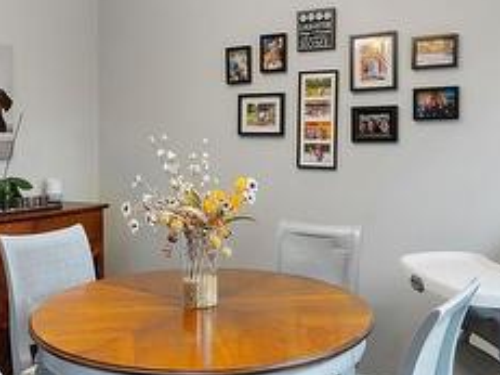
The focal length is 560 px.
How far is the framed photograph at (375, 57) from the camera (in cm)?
276.0
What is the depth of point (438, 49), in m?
2.603
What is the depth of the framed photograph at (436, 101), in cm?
260.0
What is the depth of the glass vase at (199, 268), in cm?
172.0
